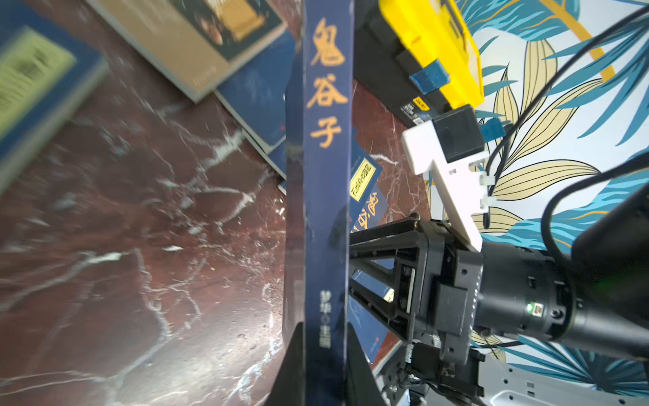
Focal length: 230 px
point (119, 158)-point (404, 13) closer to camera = point (119, 158)
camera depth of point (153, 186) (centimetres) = 24.3
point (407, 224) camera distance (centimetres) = 19.9
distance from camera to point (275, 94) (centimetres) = 34.2
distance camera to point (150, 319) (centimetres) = 22.6
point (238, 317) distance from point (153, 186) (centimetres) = 17.3
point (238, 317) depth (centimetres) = 28.3
